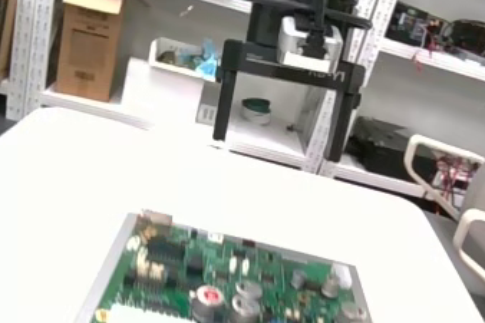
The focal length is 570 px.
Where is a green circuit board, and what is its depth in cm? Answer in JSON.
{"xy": [292, 315], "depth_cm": 39.8}
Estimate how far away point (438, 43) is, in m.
2.715
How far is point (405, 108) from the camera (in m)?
2.968
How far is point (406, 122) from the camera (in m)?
3.000
